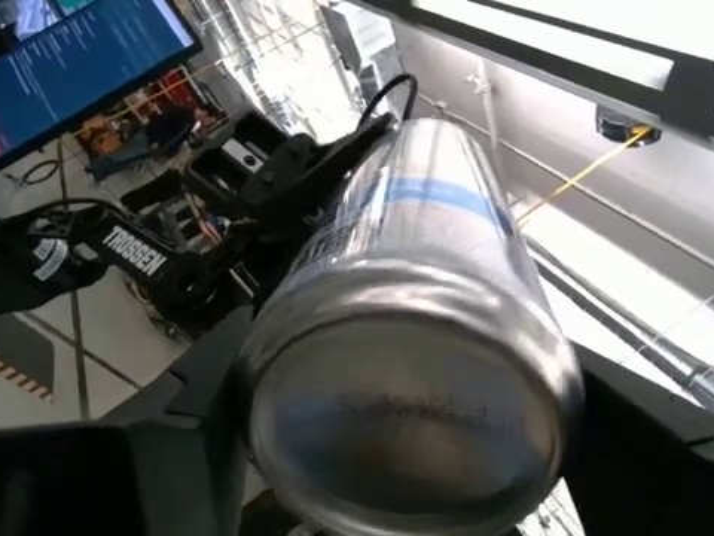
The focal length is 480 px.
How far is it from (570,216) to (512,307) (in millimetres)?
3387

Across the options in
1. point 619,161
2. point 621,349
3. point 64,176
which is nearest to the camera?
point 619,161

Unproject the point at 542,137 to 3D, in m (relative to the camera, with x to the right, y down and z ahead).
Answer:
(1.110, -0.778, 2.829)

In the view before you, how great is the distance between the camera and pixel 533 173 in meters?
3.139

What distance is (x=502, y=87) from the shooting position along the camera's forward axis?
112.53 inches

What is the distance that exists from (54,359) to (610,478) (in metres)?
3.198

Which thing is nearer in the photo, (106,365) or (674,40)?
(674,40)

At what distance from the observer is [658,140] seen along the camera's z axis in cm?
202.1

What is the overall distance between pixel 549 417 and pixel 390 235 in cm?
3.8

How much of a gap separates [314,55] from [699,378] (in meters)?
3.535

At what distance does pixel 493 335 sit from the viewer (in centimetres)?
6.6

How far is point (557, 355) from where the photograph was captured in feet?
0.229

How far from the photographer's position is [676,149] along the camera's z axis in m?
2.123

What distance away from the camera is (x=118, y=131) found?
4335 millimetres

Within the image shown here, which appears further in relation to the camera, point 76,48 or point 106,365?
point 106,365

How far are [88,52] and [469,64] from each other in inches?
102.07

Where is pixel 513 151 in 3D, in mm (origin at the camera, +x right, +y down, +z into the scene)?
(1046, -776, 3157)

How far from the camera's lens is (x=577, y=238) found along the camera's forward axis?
3.125 meters

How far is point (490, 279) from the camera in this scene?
7.2cm

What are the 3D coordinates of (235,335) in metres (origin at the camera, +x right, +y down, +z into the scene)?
(-0.023, 0.013, 0.092)

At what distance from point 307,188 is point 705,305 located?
294.0 centimetres

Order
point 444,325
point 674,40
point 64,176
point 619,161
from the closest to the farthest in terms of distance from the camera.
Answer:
point 444,325 < point 674,40 < point 619,161 < point 64,176

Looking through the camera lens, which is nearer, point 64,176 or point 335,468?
point 335,468
